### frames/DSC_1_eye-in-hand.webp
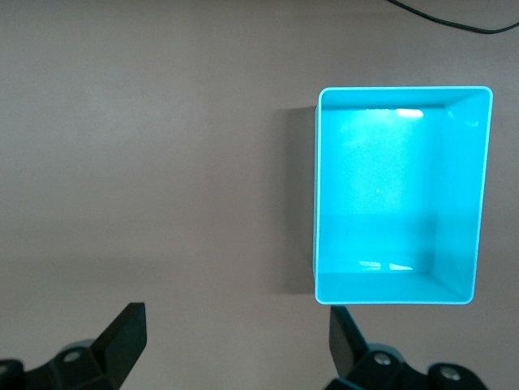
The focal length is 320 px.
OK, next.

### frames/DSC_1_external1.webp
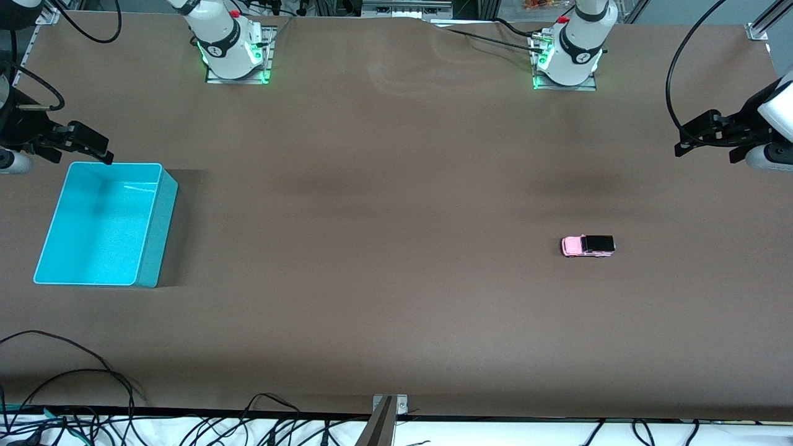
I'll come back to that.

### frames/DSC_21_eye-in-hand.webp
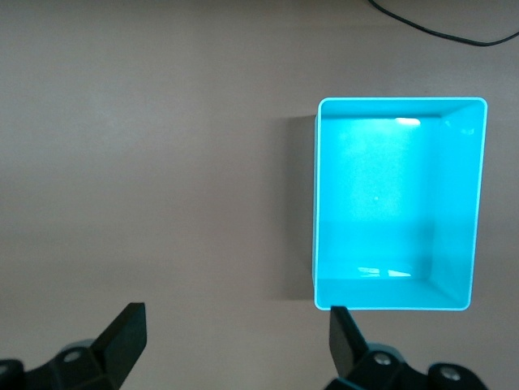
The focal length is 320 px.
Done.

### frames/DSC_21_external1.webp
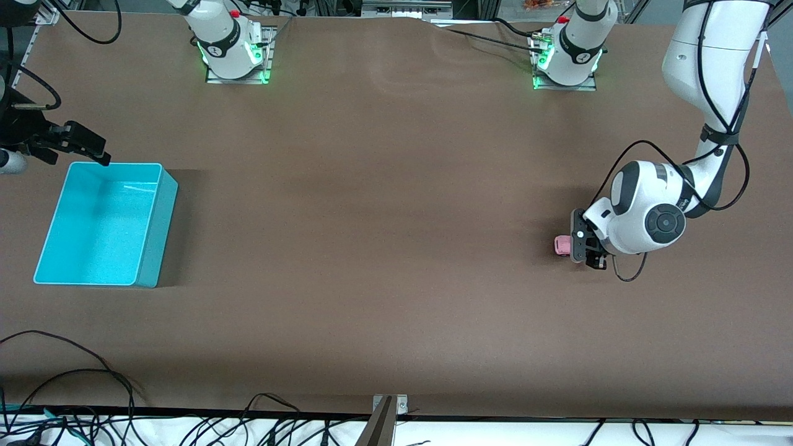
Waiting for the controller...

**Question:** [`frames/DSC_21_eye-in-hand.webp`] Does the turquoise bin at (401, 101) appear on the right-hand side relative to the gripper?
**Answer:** yes

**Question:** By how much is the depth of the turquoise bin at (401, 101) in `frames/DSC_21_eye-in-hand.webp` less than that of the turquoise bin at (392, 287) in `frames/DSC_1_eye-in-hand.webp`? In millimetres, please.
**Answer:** 89 mm

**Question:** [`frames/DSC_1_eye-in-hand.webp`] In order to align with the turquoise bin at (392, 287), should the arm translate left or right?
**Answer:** right

